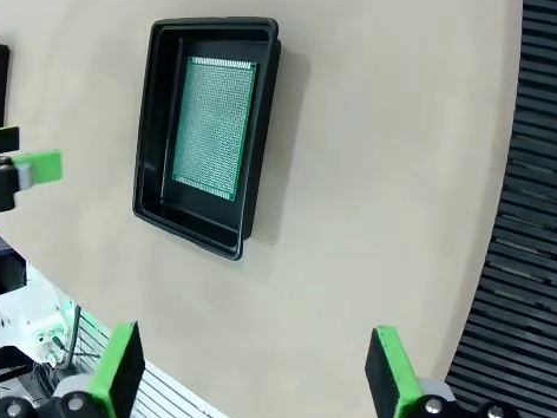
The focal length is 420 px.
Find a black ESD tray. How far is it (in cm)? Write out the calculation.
Pixel: (214, 222)
Endpoints: (187, 238), (219, 17)
Span in pixels = sqrt((219 - 187)^2 + (238 - 17)^2) = 223 px
Real span: about 19.1 cm
Distance = focal length * real span / span in pixels = 420 * 19.1 / 223 = 36.0 cm
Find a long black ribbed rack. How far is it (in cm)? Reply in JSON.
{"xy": [546, 324], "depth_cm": 20.8}
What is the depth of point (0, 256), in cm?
242.7
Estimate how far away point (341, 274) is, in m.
0.32
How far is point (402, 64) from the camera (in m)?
0.27
